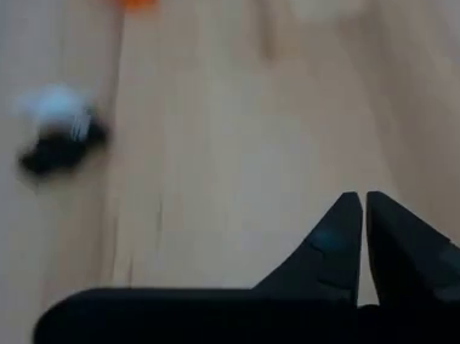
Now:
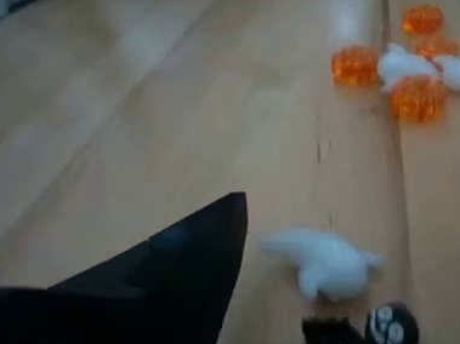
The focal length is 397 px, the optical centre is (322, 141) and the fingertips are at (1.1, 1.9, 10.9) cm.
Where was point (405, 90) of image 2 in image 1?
out of view
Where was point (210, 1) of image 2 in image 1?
out of view
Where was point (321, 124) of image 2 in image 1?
[63, 19]
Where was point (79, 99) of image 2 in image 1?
out of view
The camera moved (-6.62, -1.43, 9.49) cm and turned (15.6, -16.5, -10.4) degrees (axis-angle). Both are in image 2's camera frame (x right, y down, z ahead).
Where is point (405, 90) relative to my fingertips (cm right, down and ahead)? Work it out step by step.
In image 1: out of view, so can't triangulate
Depth by eye ≈ 16.9 cm
Right of the camera = (x - centre x) * depth / focal length = (405 - 322) * 16.9 / 397 = 3.5 cm
Down from the camera = (y - centre y) * depth / focal length = (90 - 141) * 16.9 / 397 = -2.2 cm
Offset = (right, down, depth) - fingertips = (3.5, -2.2, 16.9) - (1.1, 1.9, 10.9) = (2.4, -4.1, 6.0) cm
Between the fingers? no
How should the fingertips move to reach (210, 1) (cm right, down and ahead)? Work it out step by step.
In image 1: out of view, so can't triangulate
Depth by eye ≈ 31.4 cm
Right of the camera ≈ -9.0 cm
Down from the camera ≈ -11.2 cm
Offset = (right, down, depth) - fingertips = (-9.0, -11.2, 31.4) - (1.1, 1.9, 10.9) = (-10.1, -13.1, 20.5) cm
Between the fingers? no
